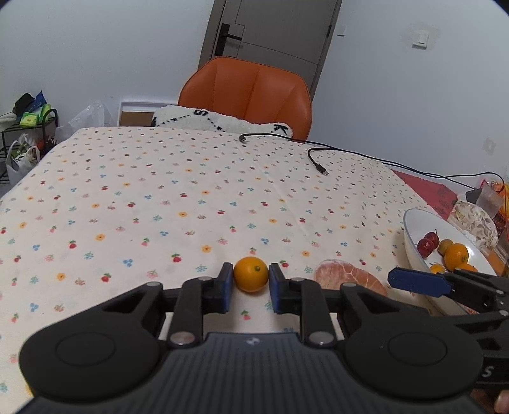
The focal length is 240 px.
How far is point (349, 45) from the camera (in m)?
1.208
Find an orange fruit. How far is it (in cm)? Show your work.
Location: (250, 270)
Edges: (250, 256), (250, 292)
Size in the image = 292 - 256 = 36 px
Physical size ≈ 2.5 cm
Depth = focal length · physical size / size in the image = 240 · 2.5 / 36 = 16.7 cm
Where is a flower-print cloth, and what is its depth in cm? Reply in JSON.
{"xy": [121, 209], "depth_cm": 19.9}
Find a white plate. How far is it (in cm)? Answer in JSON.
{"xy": [417, 222], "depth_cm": 27.2}
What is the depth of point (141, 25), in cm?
101.4
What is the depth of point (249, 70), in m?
0.786
